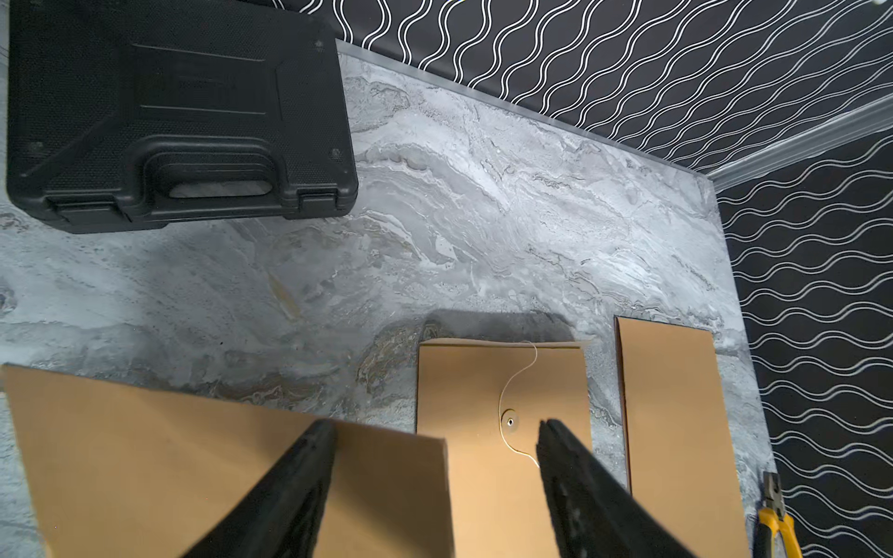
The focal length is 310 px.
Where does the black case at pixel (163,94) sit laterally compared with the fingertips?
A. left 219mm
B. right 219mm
A. left 219mm
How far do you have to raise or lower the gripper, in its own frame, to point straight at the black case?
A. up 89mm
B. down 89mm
A. up 89mm
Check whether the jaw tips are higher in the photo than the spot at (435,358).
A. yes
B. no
B. no
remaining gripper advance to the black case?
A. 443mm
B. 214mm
B. 214mm
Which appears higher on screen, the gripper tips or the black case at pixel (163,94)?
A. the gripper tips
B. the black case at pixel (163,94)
B. the black case at pixel (163,94)
